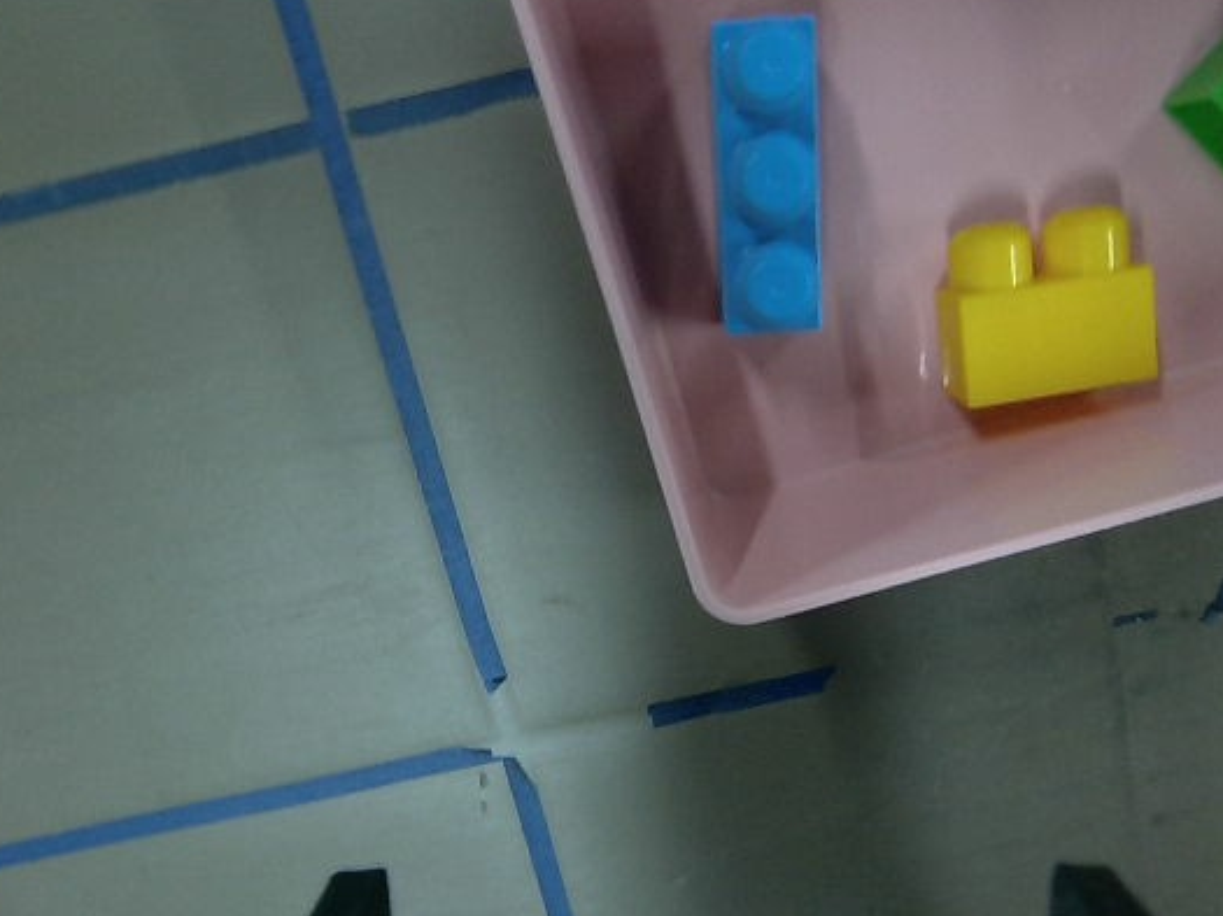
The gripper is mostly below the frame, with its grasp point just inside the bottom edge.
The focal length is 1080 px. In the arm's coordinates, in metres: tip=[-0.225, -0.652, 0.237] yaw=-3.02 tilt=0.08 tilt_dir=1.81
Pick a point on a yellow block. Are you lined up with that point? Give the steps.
Yellow block: at (1072, 325)
Spot straight below the gripper: (672, 517)
Error right in the image ~ 0.131 m
Error up in the image ~ 0.070 m
Image right, in the arm's axes = (cos(yaw), sin(yaw)) = (cos(-3.02), sin(-3.02)) = (-0.993, -0.121)
Image up, in the arm's axes = (-sin(yaw), cos(yaw)) = (0.121, -0.993)
Move = error right * image right + error up * image up = 0.131 * (-0.993, -0.121) + 0.070 * (0.121, -0.993) = (-0.122, -0.085) m
New position = tip + move = (-0.225, -0.652) + (-0.122, -0.085) = (-0.347, -0.737) m
Distance to move = sqrt((-0.122)**2 + (-0.085)**2) = 0.149 m
Lined up (within 0.02 m)? 0.149 >= 0.02, so no
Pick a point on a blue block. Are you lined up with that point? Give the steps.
Blue block: at (767, 178)
Spot straight below the gripper: (672, 517)
Error right in the image ~ 0.028 m
Error up in the image ~ 0.115 m
Image right, in the arm's axes = (cos(yaw), sin(yaw)) = (cos(-3.02), sin(-3.02)) = (-0.993, -0.121)
Image up, in the arm's axes = (-sin(yaw), cos(yaw)) = (0.121, -0.993)
Move = error right * image right + error up * image up = 0.028 * (-0.993, -0.121) + 0.115 * (0.121, -0.993) = (-0.014, -0.118) m
New position = tip + move = (-0.225, -0.652) + (-0.014, -0.118) = (-0.239, -0.770) m
Distance to move = sqrt((-0.014)**2 + (-0.118)**2) = 0.119 m
Lined up (within 0.02 m)? 0.119 >= 0.02, so no
